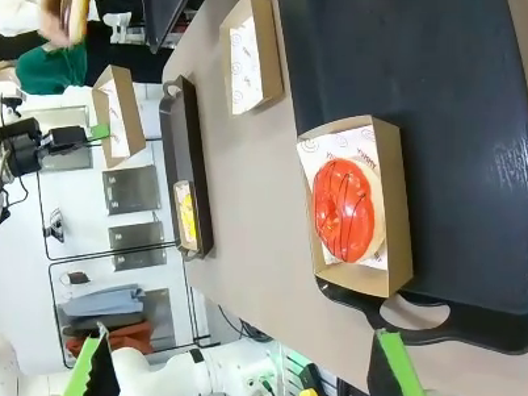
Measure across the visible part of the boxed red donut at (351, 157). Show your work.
Actual span ≈ 14.7 cm
Opposite edges: (345, 119), (368, 294)
Span in pixels = √((368 − 345)² + (294 − 119)²) = 177 px
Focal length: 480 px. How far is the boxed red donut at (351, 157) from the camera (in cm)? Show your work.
Distance from the camera = focal length × actual span / span in pixels = 480 × 14.7 / 177 = 39.9 cm
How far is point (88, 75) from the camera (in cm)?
299.1
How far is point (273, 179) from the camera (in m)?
0.631
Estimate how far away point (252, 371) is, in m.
1.073
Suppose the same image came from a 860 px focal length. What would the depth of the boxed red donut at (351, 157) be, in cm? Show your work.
Distance from the camera = focal length × actual span / span in pixels = 860 × 14.7 / 177 = 71.4 cm
